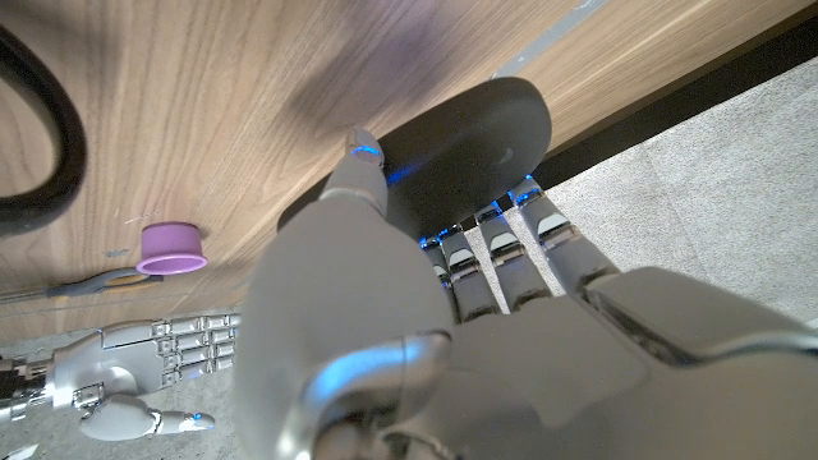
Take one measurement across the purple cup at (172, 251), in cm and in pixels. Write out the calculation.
Real size ≈ 6.3 cm
Opposite edges: (172, 222), (172, 274)
Size in the image = 274 - 222 = 52 px
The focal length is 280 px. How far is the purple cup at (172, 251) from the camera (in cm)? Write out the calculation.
Distance = focal length × real size / size in the image = 280 × 6.3 / 52 = 33.9 cm
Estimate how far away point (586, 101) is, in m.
0.34
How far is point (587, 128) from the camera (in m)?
0.41
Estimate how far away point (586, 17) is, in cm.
21.7
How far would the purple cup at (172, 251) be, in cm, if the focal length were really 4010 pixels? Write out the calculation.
Distance = focal length × real size / size in the image = 4010 × 6.3 / 52 = 485.8 cm
